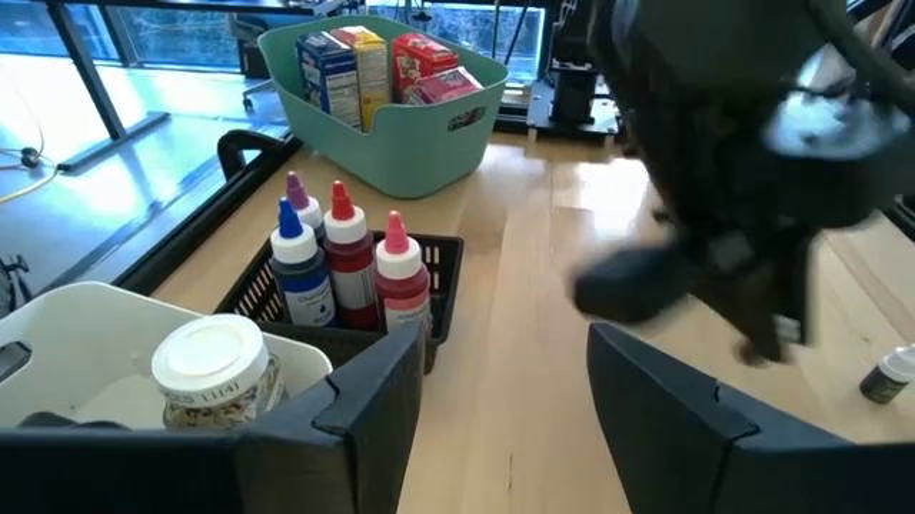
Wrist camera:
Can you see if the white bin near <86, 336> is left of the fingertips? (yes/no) yes
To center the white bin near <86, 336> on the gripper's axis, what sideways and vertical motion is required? 24.7 cm left; 8.7 cm down
